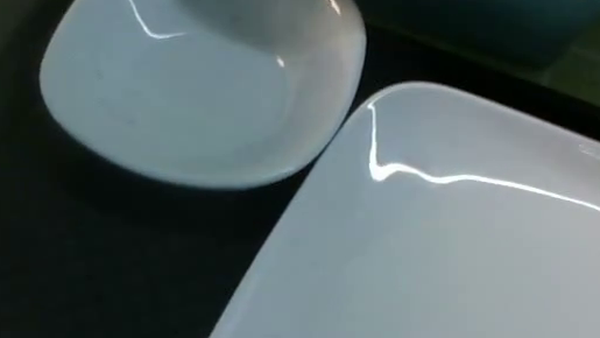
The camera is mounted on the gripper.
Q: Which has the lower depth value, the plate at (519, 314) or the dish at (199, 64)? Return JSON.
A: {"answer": "plate"}
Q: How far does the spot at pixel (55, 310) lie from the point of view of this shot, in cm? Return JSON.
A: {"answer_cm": 40.3}
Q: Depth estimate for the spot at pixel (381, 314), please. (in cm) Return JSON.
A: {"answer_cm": 40.6}
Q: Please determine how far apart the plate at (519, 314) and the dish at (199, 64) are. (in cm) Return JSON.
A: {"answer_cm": 17.7}
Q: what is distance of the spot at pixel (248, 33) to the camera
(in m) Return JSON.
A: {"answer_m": 0.480}
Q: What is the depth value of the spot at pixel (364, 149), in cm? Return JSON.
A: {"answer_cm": 43.5}
